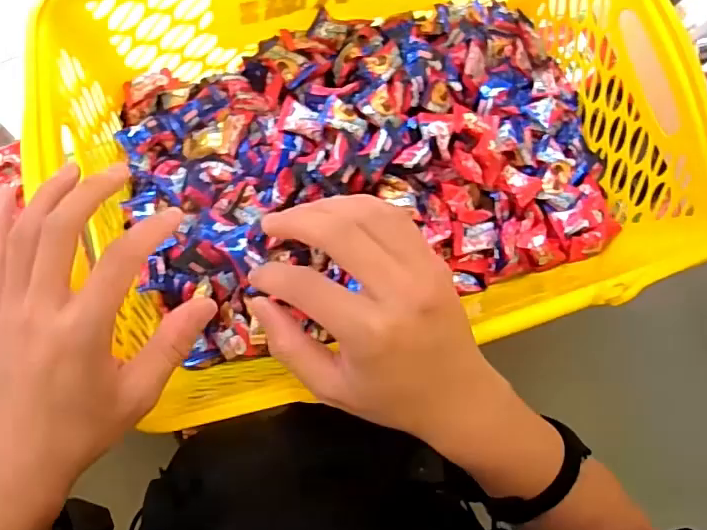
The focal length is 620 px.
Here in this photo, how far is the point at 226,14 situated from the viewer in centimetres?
44.3

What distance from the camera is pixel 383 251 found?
288 millimetres

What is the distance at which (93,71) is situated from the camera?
42.3 cm

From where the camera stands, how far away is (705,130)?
40.9cm

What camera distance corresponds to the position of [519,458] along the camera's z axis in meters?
0.34

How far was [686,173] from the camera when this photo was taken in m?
0.44

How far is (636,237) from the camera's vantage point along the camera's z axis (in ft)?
1.61

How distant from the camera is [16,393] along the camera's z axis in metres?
0.26
